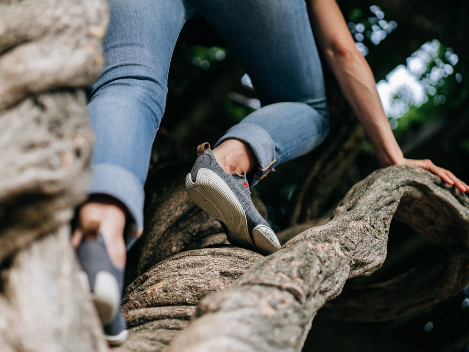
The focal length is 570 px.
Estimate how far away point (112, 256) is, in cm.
86.4
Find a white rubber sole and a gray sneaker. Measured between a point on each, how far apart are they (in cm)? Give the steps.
White rubber sole: at (229, 212), depth ≈ 130.5 cm
Gray sneaker: at (102, 284), depth ≈ 83.6 cm
Gap across the image ≈ 19.4 cm
Depth gap = 130.5 − 83.6 = 46.9 cm
Distance = √(gap across the image² + depth gap²) = √(19.4² + 46.9²) = 50.8 cm
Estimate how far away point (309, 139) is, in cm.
151.7
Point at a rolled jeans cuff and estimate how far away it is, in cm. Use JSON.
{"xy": [121, 192], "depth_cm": 87.2}
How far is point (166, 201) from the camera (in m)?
1.843
